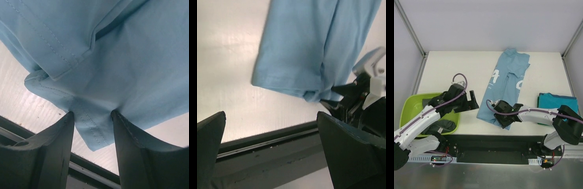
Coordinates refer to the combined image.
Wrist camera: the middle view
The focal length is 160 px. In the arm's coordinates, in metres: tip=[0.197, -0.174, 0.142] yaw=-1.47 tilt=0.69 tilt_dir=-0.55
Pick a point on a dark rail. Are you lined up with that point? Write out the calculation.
Dark rail: at (275, 138)
Where the gripper would land if lowered vertically: (237, 83)
Gap right in the picture ≈ 0.072 m
Gap up in the picture ≈ -0.130 m
Picture right, in the arm's axes = (cos(yaw), sin(yaw)) = (cos(-1.47), sin(-1.47)) = (0.101, -0.995)
Picture up, in the arm's axes = (-sin(yaw), cos(yaw)) = (0.995, 0.101)
Move = gap right × picture right + gap up × picture up = 0.072 × (0.101, -0.995) + (-0.130) × (0.995, 0.101) = (-0.122, -0.085) m
Goal = tip + move = (0.197, -0.174) + (-0.122, -0.085) = (0.075, -0.259) m
Length of the move = √((-0.122)² + (-0.085)²) = 0.149 m
Lined up (within 0.02 m)? 0.149 ≥ 0.02, so no
